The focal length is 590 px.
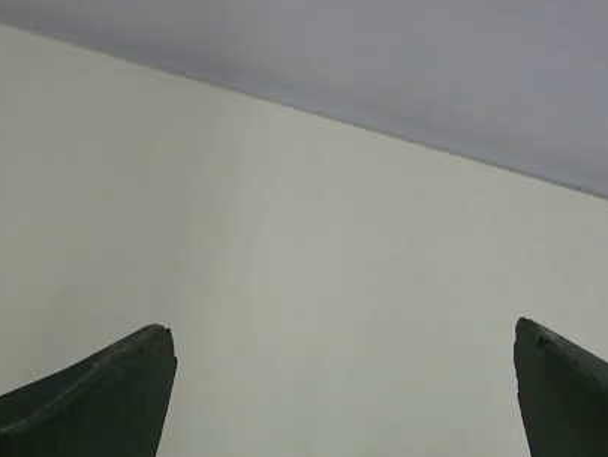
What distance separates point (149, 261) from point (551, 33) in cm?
41.1

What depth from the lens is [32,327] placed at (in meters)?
0.406

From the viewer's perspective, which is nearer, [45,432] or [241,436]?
[45,432]

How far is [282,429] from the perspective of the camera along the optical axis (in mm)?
411

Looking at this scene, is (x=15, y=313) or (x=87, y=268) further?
(x=87, y=268)

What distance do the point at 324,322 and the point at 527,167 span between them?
35.2 cm

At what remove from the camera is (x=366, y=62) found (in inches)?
22.81

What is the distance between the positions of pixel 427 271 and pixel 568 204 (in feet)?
0.770

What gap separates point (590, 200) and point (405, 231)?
0.896 feet

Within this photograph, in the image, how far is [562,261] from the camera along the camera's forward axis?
603mm

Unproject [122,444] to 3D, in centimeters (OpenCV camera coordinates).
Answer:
(-3.6, 4.3, 11.5)

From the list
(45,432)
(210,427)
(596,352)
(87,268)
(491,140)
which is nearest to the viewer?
(45,432)

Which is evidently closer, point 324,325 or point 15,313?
point 15,313

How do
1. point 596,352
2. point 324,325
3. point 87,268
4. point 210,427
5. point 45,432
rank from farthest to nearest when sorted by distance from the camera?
point 596,352, point 324,325, point 87,268, point 210,427, point 45,432

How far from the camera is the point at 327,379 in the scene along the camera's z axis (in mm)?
444

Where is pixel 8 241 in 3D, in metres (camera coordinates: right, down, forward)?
(-0.216, 0.010, 0.439)

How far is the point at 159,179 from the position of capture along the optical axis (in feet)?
1.681

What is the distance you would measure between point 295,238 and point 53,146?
0.216 m

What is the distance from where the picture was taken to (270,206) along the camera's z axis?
0.530 m

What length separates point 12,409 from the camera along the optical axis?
91 mm

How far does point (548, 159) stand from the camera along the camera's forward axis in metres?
0.663

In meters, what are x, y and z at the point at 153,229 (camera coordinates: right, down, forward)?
(-0.121, 0.002, 0.481)
